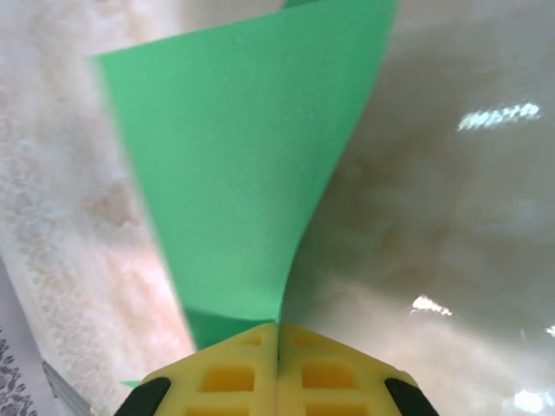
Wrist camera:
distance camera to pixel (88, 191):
0.226 m.
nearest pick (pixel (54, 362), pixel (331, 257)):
Pixel (331, 257).
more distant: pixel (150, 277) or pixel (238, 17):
Pixel (150, 277).
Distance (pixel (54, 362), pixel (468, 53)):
0.660 m.
